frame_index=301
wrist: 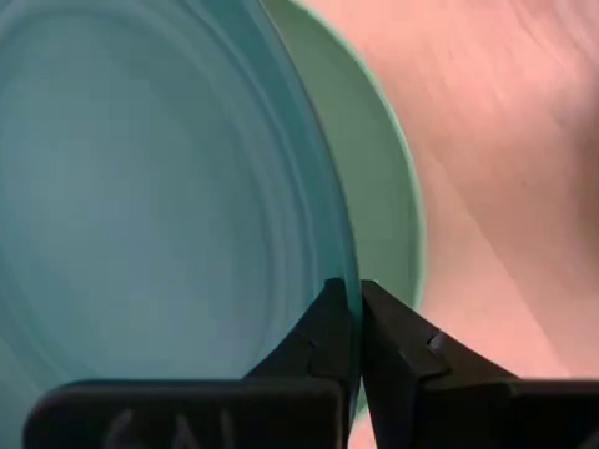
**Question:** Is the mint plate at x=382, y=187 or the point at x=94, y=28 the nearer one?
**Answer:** the point at x=94, y=28

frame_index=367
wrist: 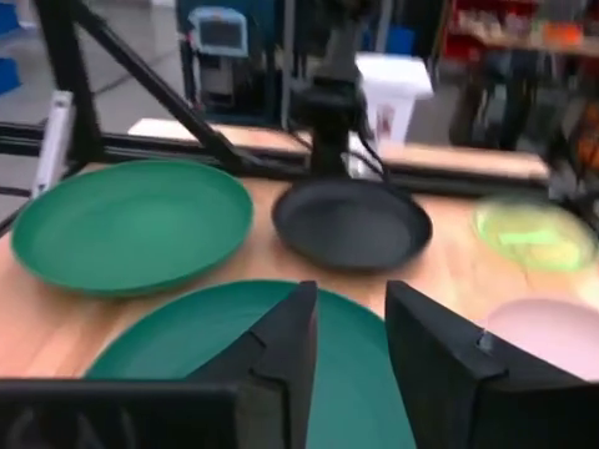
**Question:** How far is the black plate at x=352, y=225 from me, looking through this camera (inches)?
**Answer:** 20.0 in

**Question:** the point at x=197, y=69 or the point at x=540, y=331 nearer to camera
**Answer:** the point at x=540, y=331

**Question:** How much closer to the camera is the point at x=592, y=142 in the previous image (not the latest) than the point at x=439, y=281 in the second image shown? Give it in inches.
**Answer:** 11.4 in

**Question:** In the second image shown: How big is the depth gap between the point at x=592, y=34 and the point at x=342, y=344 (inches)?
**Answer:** 85.2 in

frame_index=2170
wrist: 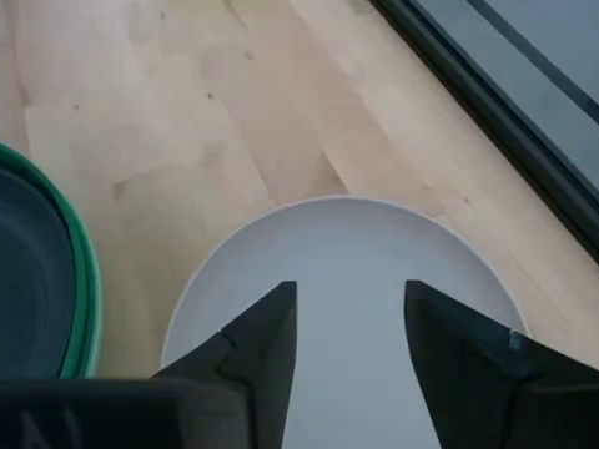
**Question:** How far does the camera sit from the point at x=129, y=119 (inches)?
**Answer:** 11.9 in

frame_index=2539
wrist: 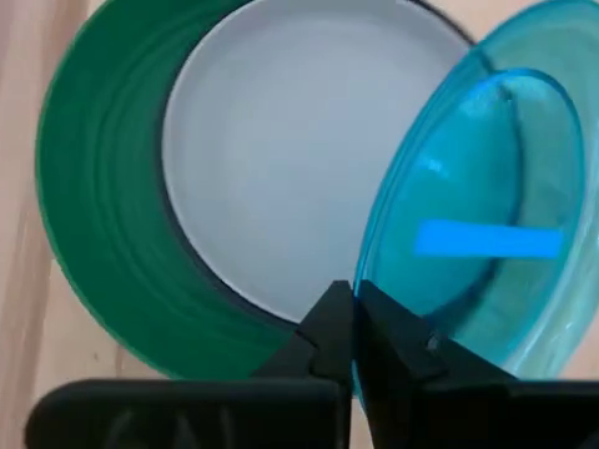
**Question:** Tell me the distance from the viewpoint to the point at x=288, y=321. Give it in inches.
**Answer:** 7.6 in

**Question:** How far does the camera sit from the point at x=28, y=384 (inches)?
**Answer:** 9.2 in

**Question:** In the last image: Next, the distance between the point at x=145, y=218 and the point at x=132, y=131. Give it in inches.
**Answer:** 2.0 in

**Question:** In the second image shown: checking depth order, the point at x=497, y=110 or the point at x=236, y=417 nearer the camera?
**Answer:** the point at x=236, y=417

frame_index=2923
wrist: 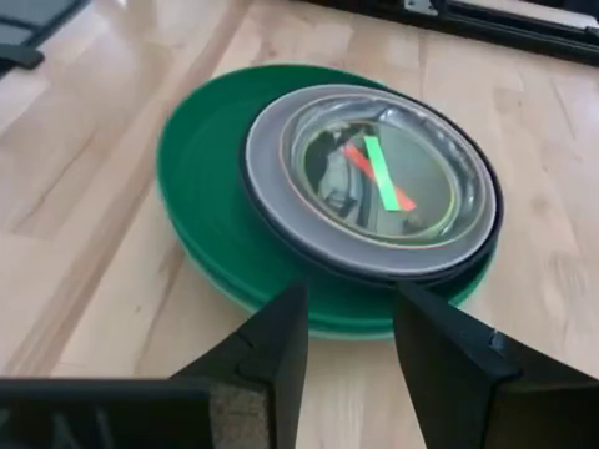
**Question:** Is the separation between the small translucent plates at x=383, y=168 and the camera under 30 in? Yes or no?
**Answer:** yes

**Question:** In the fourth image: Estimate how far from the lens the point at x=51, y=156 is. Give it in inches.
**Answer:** 7.7 in

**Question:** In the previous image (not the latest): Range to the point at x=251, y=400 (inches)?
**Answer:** 1.4 in

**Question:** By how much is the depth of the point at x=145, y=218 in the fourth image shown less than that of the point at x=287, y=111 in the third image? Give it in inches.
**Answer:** 3.4 in

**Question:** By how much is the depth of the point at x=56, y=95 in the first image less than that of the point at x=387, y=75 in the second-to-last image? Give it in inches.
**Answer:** 3.8 in

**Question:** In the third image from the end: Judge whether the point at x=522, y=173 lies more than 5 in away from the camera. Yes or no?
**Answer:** yes

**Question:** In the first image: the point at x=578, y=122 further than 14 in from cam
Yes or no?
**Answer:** no

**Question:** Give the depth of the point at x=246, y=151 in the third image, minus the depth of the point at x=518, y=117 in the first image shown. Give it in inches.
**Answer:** 4.8 in

